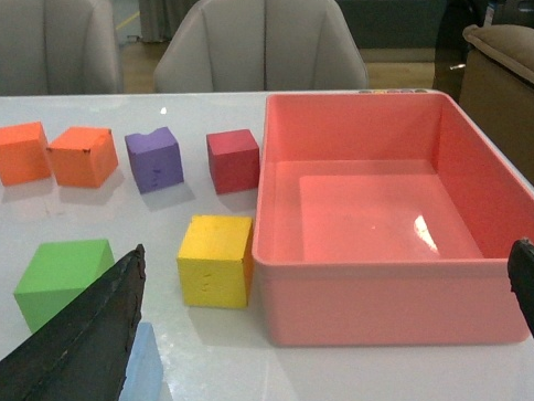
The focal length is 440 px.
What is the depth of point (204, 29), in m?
1.036
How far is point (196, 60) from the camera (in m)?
1.027
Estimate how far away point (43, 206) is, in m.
0.561
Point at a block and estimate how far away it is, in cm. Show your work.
Position in the image: (214, 259)
Endpoints: (214, 215), (214, 306)
Size in pixels = 306 − 215 = 91 px
Physical size ≈ 8.4 cm
Distance from the camera = focal length × physical size / size in pixels = 440 × 8.4 / 91 = 40.6 cm
